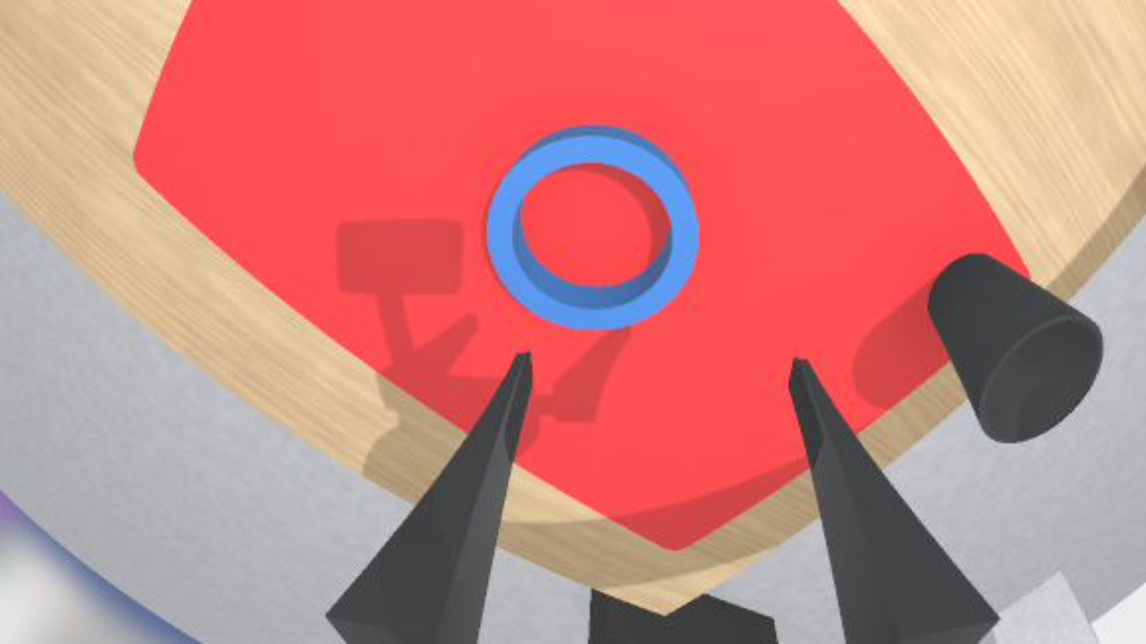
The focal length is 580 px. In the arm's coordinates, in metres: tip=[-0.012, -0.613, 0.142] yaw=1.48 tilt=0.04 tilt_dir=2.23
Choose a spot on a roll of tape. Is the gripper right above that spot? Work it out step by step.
Roll of tape: pixel (578, 297)
Going straight down, the gripper lands at: (650, 209)
Gap right in the image ≈ -0.036 m
Gap up in the image ≈ -0.043 m
Image right, in the arm's axes = (cos(yaw), sin(yaw)) = (cos(1.48), sin(1.48)) = (0.091, 0.996)
Image up, in the arm's axes = (-sin(yaw), cos(yaw)) = (-0.996, 0.091)
Move = gap right × image right + gap up × image up = -0.036 × (0.091, 0.996) + (-0.043) × (-0.996, 0.091) = (0.040, -0.040) m
Target = tip + move = (-0.012, -0.613) + (0.040, -0.040) = (0.028, -0.653) m
Length of the move = √(0.040² + (-0.040)²) = 0.057 m
Lined up (within 0.02 m)? 0.057 ≥ 0.02, so no
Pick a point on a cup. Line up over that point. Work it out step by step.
Cup: pixel (994, 326)
Going straight down, the gripper lands at: (650, 209)
Gap right in the image ≈ 0.165 m
Gap up in the image ≈ -0.026 m
Image right, in the arm's axes = (cos(yaw), sin(yaw)) = (cos(1.48), sin(1.48)) = (0.091, 0.996)
Image up, in the arm's axes = (-sin(yaw), cos(yaw)) = (-0.996, 0.091)
Move = gap right × image right + gap up × image up = 0.165 × (0.091, 0.996) + (-0.026) × (-0.996, 0.091) = (0.041, 0.162) m
Target = tip + move = (-0.012, -0.613) + (0.041, 0.162) = (0.029, -0.451) m
Length of the move = √(0.041² + 0.162²) = 0.167 m
Lined up before the move (within 0.02 m)? 0.167 ≥ 0.02, so no
